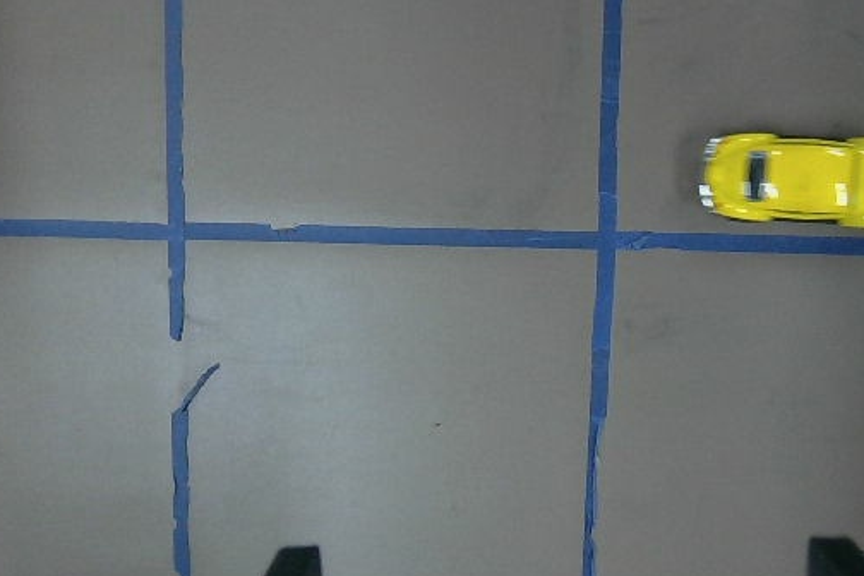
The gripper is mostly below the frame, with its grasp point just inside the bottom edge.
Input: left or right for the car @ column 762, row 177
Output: right
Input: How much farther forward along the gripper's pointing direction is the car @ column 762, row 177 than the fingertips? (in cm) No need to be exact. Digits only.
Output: 27
